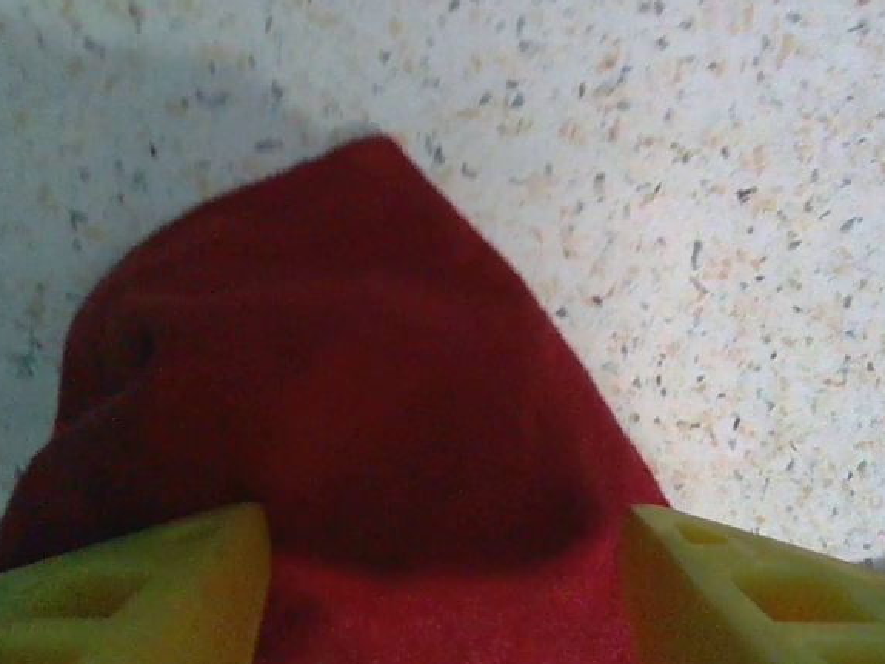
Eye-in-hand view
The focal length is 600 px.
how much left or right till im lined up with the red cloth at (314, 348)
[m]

Something like 0.022 m left.

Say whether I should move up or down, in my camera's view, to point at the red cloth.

The gripper should go up.

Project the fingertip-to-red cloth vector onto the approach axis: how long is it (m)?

Close to 0.021 m.

